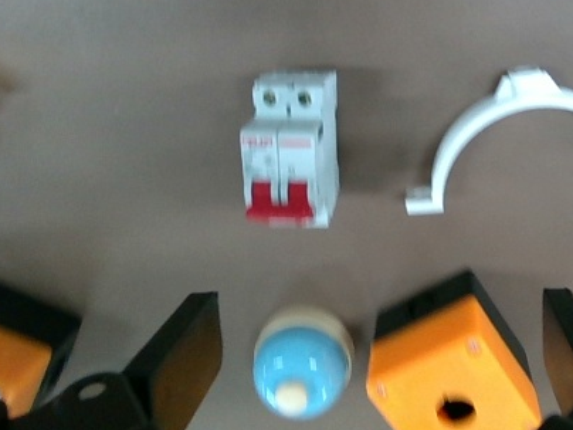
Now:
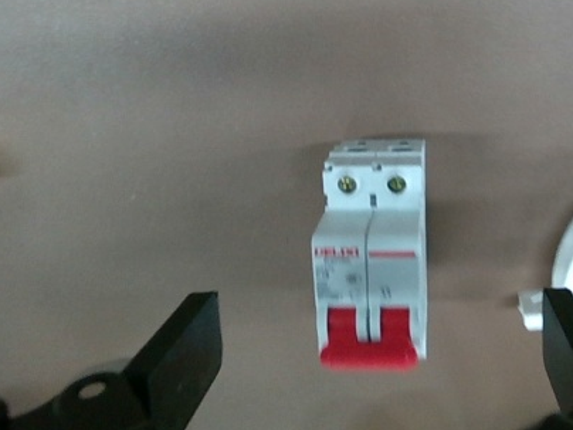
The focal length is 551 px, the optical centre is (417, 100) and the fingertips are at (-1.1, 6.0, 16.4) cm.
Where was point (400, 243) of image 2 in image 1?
[300, 135]
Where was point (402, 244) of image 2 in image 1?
[301, 136]
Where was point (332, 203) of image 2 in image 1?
[259, 112]
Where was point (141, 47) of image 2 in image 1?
out of view
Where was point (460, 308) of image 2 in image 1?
[363, 199]
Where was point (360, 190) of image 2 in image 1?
[279, 103]
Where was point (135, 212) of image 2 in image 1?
[118, 122]
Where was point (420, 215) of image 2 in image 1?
[322, 122]
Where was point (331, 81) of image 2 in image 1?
[265, 25]
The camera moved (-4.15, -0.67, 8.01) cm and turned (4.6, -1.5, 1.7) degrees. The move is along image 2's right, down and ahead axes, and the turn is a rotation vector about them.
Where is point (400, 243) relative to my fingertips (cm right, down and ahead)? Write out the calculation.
In image 1: (300, 135)
Lens distortion: small
With the camera's turn undone = (300, 135) rotated by (-4.6, 1.5, -1.7) degrees = (316, 183)
Parallax in x = 316 − 400 = -84 px
Pixels from centre = 316 − 417 = -101 px
Depth = (focal length × move right − pixels from centre × move ahead) / parallax = (551 × (-4.15) − (-101) × 8.01) / (-84) = (-2286.65 − (-809.01)) / (-84) = -1477.64 / (-84) = 17.6 cm
Right of the camera = (x − centre x) × depth / focal length = (400 − 417) × 17.6 / 551 = -0.5 cm
Down from the camera = (y − centre y) × depth / focal length = (243 − 100) × 17.6 / 551 = 4.6 cm
Offset = (right, down, depth) − fingertips = (-0.5, 4.6, 17.6) − (-1.1, 6.0, 16.4) = (0.6, -1.4, 1.2) cm
Would closing now pinch that exact spot? maybe
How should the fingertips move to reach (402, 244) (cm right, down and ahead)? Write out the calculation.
In image 1: (301, 136)
Lens distortion: small
With the camera's turn undone = (301, 136) rotated by (-4.6, 1.5, -1.7) degrees = (317, 184)
Parallax in x = 317 − 402 = -85 px
Pixels from centre = 317 − 417 = -100 px
Depth = (focal length × move right − pixels from centre × move ahead) / parallax = (551 × (-4.15) − (-100) × 8.01) / (-85) = (-2286.65 − (-801)) / (-85) = -1485.65 / (-85) = 17.5 cm
Right of the camera = (x − centre x) × depth / focal length = (402 − 417) × 17.5 / 551 = -0.5 cm
Down from the camera = (y − centre y) × depth / focal length = (244 − 100) × 17.5 / 551 = 4.6 cm
Offset = (right, down, depth) − fingertips = (-0.5, 4.6, 17.5) − (-1.1, 6.0, 16.4) = (0.6, -1.4, 1.1) cm
Would closing now pinch that exact spot? maybe
